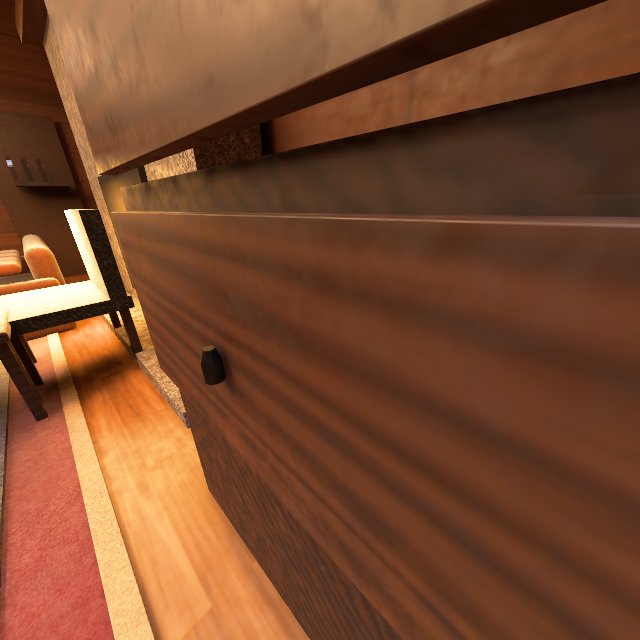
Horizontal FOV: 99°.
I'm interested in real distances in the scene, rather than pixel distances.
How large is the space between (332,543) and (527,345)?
33.2cm

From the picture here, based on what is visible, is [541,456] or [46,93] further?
[46,93]

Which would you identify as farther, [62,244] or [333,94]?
[62,244]

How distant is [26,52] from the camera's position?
362.2 centimetres

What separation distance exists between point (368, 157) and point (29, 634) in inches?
51.49

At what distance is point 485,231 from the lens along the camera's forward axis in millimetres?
116

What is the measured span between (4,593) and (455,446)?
4.434ft

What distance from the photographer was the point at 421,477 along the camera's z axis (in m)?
0.19

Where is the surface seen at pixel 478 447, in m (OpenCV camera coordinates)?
(0.088, 0.071, 0.150)

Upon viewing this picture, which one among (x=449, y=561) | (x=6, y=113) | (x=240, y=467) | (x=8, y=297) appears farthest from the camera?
(x=6, y=113)

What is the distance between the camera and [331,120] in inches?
45.78

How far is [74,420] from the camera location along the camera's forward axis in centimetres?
137.8

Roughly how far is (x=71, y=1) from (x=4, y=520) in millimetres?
1494

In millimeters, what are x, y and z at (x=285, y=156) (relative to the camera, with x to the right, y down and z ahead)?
(-30, -143, 237)

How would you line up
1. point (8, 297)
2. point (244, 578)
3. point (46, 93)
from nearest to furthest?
point (244, 578), point (8, 297), point (46, 93)

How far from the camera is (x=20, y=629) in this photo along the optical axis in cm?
70.5

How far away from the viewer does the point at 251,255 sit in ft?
0.82

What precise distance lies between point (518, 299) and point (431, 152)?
100mm

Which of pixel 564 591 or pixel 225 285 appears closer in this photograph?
pixel 564 591

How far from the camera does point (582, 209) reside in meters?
0.12

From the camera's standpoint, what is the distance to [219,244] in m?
0.29

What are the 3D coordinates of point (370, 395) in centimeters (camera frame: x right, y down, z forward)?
(3.7, 5.5, 19.7)

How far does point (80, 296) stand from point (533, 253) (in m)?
2.26
